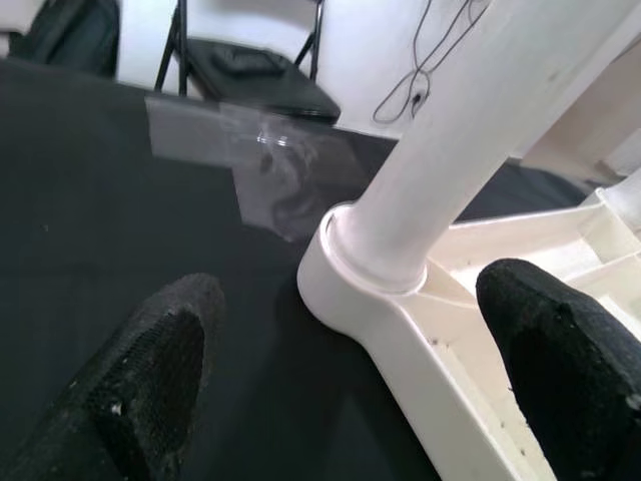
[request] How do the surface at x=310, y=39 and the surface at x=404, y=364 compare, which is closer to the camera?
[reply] The surface at x=404, y=364, by the look of it.
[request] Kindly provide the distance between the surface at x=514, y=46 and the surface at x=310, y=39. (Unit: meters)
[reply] About 1.259 metres.
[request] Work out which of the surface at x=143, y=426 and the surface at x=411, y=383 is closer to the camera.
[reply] The surface at x=143, y=426 is closer.
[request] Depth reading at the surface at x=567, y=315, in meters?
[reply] It's about 0.071 metres away.
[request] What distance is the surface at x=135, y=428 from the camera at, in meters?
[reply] About 0.060 metres.
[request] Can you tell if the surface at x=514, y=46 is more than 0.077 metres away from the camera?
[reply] yes
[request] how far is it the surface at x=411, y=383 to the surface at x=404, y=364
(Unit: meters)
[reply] Looks like 0.011 metres.
